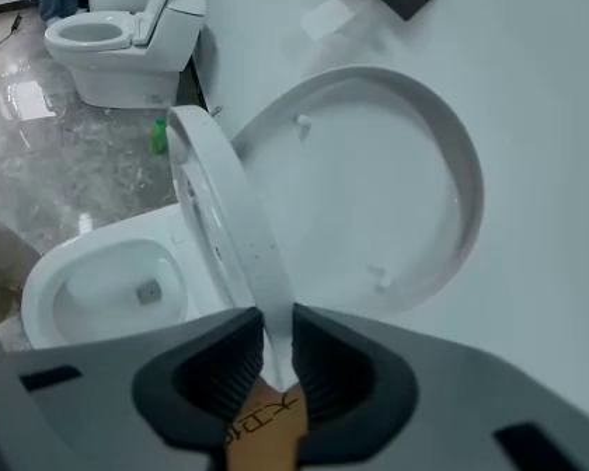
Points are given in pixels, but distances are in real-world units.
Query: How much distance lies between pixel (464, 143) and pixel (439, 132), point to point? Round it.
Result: 3 centimetres.
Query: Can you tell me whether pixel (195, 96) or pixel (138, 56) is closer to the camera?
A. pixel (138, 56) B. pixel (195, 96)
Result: A
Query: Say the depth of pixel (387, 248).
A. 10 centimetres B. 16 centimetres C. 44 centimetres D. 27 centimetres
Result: D
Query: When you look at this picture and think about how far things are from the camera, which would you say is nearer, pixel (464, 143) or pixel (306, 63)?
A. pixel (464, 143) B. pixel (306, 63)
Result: A
